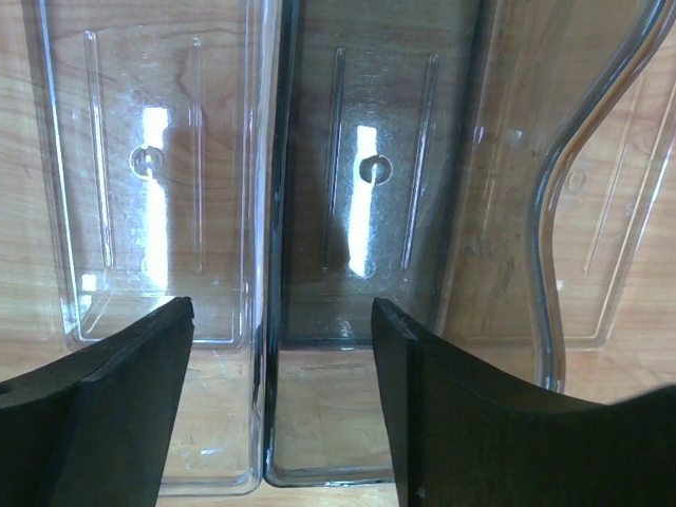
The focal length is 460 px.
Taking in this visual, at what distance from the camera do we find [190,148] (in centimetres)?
15.2

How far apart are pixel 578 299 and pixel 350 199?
0.370 ft

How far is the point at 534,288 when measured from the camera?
0.199 m

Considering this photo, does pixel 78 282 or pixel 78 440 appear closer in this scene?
pixel 78 440

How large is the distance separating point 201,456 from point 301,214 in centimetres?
11.9

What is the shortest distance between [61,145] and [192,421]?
0.122 metres

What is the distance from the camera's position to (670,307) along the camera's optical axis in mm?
216

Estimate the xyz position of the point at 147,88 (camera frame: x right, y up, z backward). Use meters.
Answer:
(-0.062, 0.054, -0.143)

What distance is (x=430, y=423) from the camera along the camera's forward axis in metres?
0.086

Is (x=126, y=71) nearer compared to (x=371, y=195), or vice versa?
(x=126, y=71)

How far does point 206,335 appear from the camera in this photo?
17.7 centimetres

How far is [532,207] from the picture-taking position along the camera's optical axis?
18.5 centimetres

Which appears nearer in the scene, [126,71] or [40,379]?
[40,379]

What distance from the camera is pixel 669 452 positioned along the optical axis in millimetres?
37

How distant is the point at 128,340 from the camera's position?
100mm

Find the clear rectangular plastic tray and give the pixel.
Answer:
(262, 211)

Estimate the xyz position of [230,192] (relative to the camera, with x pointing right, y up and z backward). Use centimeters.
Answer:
(-3.9, 2.2, -16.0)

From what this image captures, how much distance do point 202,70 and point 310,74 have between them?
1.40 inches
